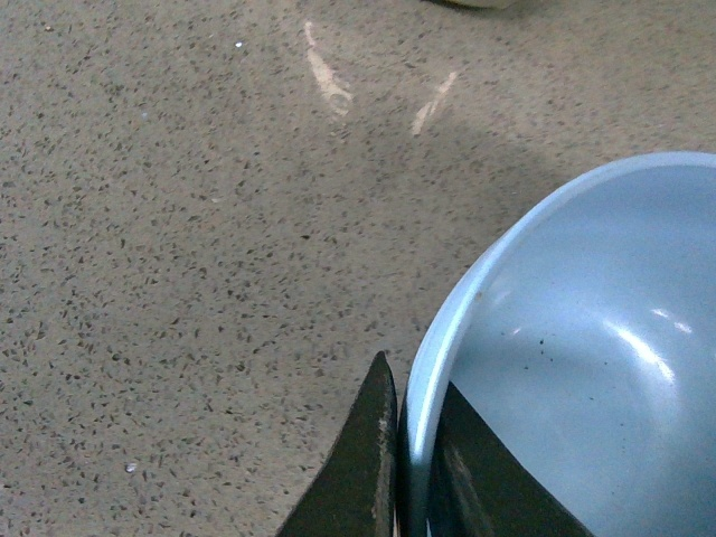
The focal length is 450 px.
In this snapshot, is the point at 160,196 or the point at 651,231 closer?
the point at 651,231

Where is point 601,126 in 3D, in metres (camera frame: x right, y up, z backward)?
(0.118, 0.072, -0.215)

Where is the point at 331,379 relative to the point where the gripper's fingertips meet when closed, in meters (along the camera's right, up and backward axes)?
(-0.019, -0.018, -0.066)

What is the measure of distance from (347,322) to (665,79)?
0.687 feet

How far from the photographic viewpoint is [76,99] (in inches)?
7.49

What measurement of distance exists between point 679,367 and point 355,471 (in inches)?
4.72

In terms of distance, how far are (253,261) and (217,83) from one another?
0.09 metres

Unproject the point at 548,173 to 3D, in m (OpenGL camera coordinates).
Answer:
(0.088, 0.046, -0.204)

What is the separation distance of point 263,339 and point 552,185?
144 mm

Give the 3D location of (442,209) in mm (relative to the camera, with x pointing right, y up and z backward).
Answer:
(37, 28, -193)

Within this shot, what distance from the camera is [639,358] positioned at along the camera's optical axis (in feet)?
0.45

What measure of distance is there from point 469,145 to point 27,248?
0.19 m

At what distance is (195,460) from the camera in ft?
0.51

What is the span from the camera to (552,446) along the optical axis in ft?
0.43

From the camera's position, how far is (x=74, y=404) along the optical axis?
0.16 m

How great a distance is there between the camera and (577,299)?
13.1 centimetres

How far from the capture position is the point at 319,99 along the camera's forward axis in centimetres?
20.2

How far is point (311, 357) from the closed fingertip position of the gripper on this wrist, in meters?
0.07

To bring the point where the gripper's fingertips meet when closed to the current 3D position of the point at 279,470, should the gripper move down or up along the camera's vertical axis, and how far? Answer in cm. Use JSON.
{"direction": "down", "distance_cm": 4.7}

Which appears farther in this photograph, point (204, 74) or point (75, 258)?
point (204, 74)

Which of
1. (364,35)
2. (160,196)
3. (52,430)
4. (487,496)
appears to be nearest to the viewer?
(487,496)

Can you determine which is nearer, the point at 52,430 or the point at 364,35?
the point at 52,430

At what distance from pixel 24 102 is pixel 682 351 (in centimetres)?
26.4

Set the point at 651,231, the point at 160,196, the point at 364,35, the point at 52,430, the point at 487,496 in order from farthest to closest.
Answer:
the point at 364,35 > the point at 160,196 > the point at 52,430 > the point at 651,231 > the point at 487,496

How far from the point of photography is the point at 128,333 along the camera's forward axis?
16.4 centimetres

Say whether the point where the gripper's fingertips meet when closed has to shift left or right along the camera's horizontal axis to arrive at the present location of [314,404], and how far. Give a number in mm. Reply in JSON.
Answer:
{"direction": "left", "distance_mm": 25}

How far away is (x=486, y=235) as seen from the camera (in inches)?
7.53
